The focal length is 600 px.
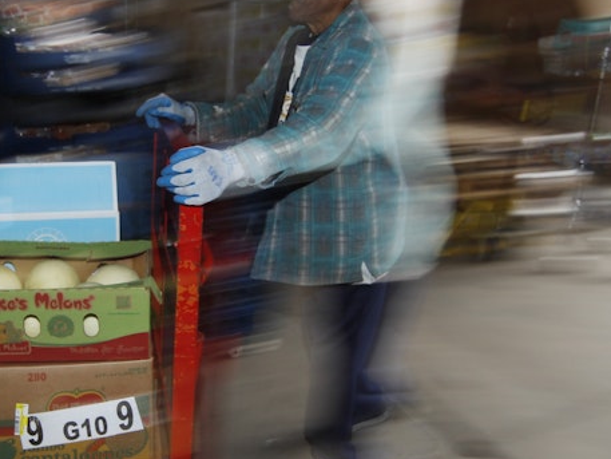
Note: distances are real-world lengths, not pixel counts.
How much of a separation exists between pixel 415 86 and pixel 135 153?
1683 millimetres

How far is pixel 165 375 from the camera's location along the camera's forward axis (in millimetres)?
1438

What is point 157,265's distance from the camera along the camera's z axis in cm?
156

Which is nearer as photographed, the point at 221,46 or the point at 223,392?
the point at 223,392

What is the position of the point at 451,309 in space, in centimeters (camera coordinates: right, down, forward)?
(81, 44, 344)

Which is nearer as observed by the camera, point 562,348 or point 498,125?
point 562,348

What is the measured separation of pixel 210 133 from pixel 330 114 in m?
0.53

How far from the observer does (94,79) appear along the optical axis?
131 inches

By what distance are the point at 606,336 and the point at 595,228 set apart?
1.56m

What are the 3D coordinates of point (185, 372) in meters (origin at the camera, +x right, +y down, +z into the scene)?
(-0.24, 0.28, 1.20)

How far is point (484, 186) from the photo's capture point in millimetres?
4135

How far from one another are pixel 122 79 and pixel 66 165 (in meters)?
1.94

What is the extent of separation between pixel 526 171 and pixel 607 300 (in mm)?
993

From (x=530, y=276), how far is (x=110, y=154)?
8.94 feet

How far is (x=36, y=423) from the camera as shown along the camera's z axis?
4.24 ft

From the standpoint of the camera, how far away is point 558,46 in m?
4.30

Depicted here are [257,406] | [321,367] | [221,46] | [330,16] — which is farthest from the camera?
[221,46]

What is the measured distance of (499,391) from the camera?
2.70 m

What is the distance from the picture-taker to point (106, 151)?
10.6ft

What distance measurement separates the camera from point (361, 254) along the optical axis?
1644 mm

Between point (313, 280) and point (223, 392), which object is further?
point (223, 392)

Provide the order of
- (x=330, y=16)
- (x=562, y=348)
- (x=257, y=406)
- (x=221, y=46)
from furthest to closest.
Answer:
(x=221, y=46)
(x=562, y=348)
(x=257, y=406)
(x=330, y=16)

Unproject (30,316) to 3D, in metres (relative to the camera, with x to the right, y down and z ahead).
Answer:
(-0.57, 0.18, 1.22)
